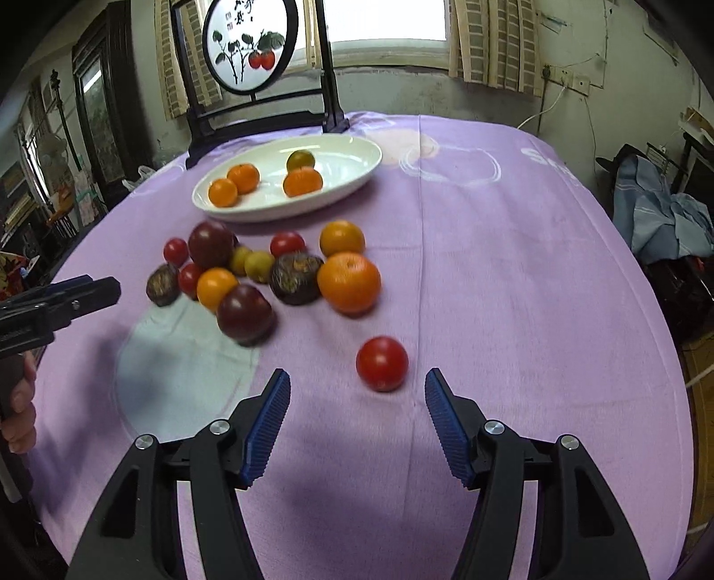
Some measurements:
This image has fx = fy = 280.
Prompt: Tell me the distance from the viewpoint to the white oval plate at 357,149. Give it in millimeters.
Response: 363 mm

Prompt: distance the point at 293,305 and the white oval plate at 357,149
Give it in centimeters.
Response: 28.4 cm

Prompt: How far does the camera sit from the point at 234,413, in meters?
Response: 0.082 m

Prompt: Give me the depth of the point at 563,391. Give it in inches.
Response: 5.4 in

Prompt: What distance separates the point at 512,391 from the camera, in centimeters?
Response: 14.4 cm

